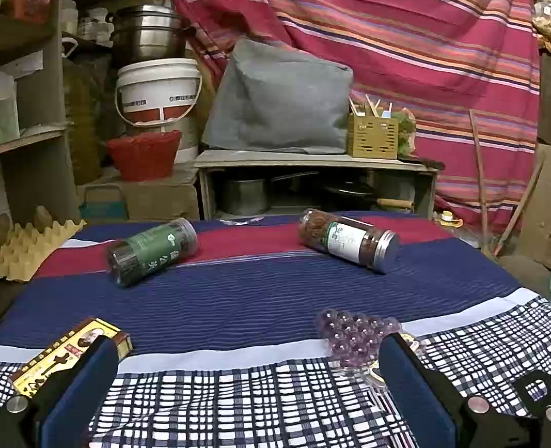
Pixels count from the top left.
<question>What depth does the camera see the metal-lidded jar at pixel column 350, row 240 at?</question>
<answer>16.5 inches.</answer>
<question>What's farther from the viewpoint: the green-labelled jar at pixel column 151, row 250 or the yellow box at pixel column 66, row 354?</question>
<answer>The green-labelled jar.</answer>
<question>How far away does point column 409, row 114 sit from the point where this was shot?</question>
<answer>44.0 inches.</answer>
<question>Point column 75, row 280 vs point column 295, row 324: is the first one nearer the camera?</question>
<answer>No.</answer>
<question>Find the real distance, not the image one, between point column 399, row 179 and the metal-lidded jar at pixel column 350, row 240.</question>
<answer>26.9 inches.</answer>
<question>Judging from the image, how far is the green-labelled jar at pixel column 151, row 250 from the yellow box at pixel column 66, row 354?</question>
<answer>7.4 inches.</answer>
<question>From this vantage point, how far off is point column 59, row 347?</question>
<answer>9.1 inches.</answer>
